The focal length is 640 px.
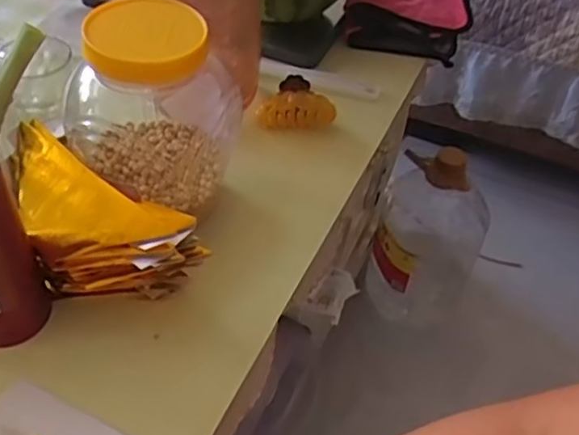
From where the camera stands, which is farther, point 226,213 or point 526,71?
point 526,71

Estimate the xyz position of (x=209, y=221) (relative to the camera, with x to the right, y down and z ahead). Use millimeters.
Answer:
(-74, 4, 589)

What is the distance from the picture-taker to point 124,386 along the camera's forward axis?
515mm

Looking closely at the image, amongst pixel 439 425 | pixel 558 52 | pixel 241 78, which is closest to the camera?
pixel 439 425

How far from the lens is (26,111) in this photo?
63.0 centimetres

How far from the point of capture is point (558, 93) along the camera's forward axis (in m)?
1.202

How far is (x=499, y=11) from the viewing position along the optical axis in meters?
1.160

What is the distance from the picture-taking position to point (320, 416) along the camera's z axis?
1273mm

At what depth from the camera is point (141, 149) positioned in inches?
23.56

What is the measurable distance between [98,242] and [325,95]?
33.7 centimetres

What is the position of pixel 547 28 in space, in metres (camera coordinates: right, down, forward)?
(0.448, -0.329, 1.146)

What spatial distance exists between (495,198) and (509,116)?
20.8 cm

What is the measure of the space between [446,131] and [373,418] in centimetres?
62.8

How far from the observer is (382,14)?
0.822 m

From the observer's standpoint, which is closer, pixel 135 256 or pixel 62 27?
pixel 135 256

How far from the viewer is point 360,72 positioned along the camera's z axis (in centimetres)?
83.1

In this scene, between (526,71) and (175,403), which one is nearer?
(175,403)

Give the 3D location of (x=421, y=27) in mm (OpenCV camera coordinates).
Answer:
(168, -244, 831)

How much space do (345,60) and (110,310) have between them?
0.462 metres

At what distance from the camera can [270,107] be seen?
27.47 inches

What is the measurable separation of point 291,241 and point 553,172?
3.172 feet

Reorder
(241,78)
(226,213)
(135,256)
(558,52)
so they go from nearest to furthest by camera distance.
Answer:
1. (135,256)
2. (226,213)
3. (241,78)
4. (558,52)

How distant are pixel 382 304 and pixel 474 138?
51.0 cm
